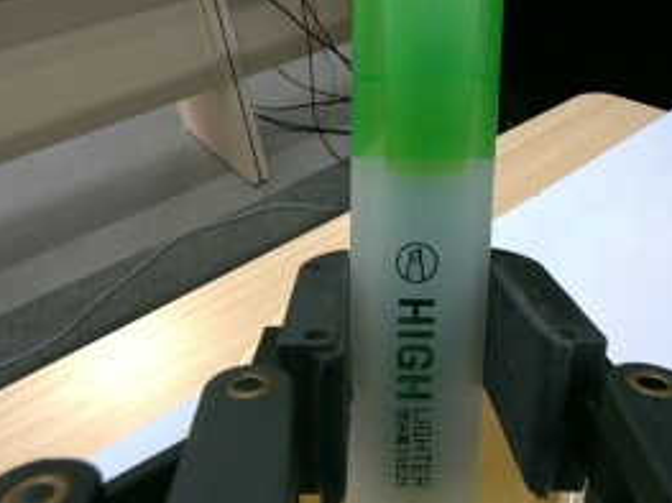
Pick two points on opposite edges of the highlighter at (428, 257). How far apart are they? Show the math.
Real size ~ 2.2 cm
Edge pixels: (350, 257), (488, 258)
Size in pixels = sqrt((488 - 350)**2 + (258 - 257)**2) = 138 px
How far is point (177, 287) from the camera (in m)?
1.411
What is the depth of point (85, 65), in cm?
127.2
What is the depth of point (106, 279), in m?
1.463
